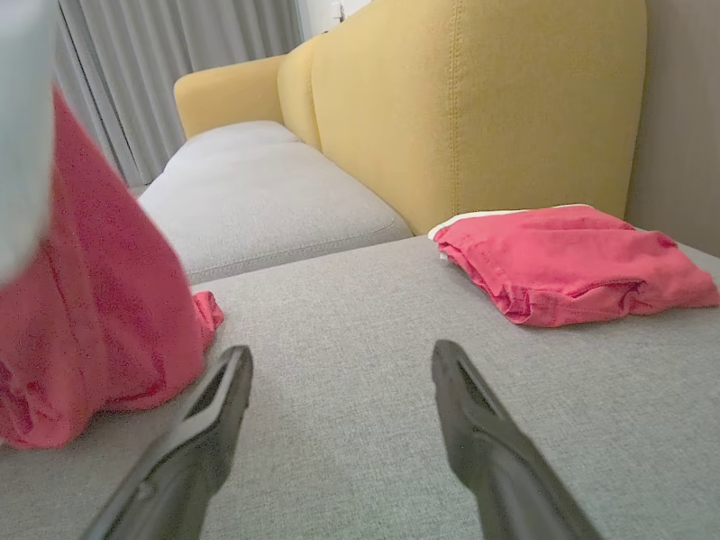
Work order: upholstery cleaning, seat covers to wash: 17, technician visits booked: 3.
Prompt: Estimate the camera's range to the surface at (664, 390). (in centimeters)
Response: 24.1 centimetres

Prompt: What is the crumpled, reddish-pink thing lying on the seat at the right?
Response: It's a folded piece of reddish-pink fabric, perhaps a garment.

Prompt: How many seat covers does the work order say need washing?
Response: 17 seat covers

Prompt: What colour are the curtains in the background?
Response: The curtains are grey.

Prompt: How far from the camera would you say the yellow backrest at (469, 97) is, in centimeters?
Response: 59.9 centimetres

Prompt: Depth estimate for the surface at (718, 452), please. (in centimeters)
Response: 20.3 centimetres

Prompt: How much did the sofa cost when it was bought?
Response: I can't tell the sofa's price from this photo.

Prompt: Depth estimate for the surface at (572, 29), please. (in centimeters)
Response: 58.8 centimetres

